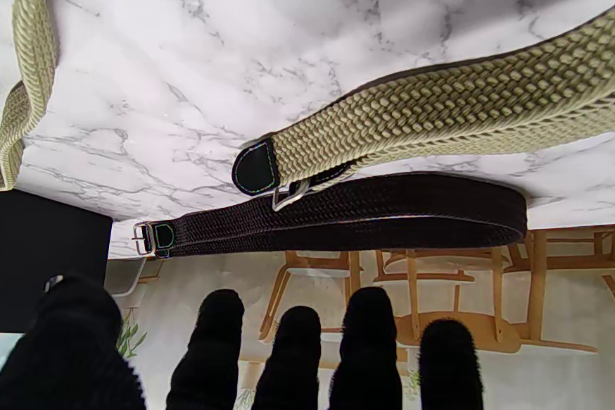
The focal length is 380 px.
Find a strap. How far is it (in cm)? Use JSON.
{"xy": [411, 210], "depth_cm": 28.7}
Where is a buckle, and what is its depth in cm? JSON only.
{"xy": [148, 238], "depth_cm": 48.8}
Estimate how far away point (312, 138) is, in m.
0.214
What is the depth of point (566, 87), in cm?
14.8
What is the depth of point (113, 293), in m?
0.984
